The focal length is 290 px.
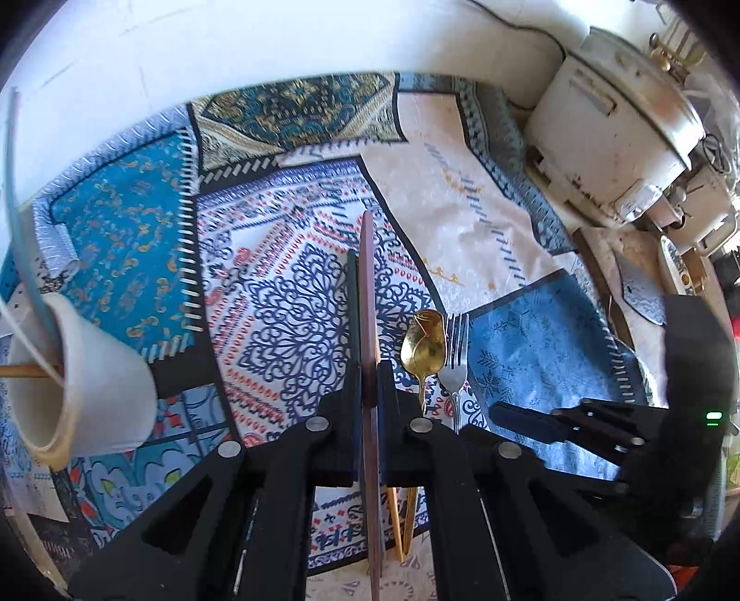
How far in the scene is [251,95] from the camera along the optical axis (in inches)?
8.89

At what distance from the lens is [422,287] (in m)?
0.22

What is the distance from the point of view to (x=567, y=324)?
24.6 cm

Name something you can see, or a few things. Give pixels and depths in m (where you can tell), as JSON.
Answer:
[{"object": "white cup", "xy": [99, 383]}, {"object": "patchwork cloth", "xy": [517, 352], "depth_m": 0.221}, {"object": "pink chopstick", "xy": [368, 296]}]

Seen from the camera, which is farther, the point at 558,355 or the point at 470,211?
the point at 470,211

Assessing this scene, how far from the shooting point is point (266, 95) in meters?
0.23

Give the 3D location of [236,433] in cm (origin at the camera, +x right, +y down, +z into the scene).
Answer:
(-8.9, 9.0, 15.7)

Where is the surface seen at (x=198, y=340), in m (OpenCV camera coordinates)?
(-0.124, 0.030, 0.176)

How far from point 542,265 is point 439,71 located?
28.4 cm

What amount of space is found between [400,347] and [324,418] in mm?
127

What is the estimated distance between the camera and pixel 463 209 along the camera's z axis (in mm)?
275

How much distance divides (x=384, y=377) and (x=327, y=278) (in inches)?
4.94

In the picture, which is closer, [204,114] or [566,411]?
[566,411]

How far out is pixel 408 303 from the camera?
0.22 m

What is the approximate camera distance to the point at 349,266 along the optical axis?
222 mm

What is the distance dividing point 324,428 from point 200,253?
0.19m

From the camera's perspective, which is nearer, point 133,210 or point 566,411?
point 566,411

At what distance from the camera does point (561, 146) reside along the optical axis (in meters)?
0.29
